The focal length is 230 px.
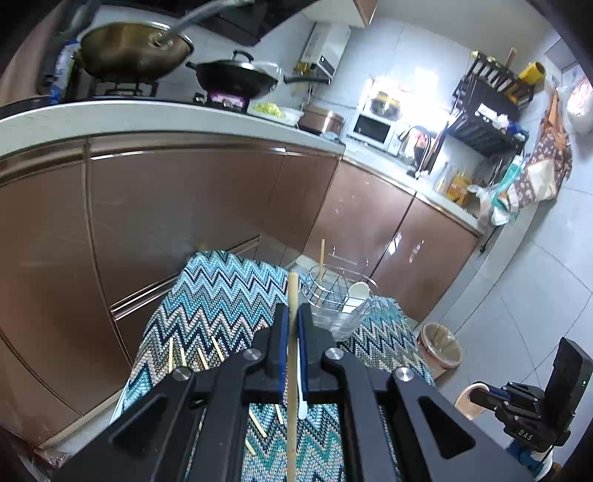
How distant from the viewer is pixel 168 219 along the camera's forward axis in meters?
0.398

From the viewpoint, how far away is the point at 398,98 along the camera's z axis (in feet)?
4.318

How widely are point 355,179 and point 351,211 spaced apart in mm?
184

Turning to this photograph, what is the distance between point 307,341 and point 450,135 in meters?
1.828

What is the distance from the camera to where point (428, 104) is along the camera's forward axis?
1229mm

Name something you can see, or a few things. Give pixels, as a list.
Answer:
- wooden chopstick (293, 371)

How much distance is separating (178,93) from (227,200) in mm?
647

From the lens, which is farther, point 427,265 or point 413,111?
point 413,111

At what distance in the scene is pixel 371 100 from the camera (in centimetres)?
136.9

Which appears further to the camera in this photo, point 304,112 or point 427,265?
point 304,112

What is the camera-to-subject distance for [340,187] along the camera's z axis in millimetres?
1211

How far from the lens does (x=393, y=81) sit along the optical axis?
4.174 ft

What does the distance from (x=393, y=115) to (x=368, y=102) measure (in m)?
0.216

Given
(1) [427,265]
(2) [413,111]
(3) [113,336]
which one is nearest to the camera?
(3) [113,336]

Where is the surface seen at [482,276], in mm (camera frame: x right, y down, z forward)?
(918, 130, 814)

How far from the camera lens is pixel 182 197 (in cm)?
40.6

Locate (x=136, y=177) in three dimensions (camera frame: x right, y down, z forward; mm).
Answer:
(-251, -115, 287)

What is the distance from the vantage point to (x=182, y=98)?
738 mm
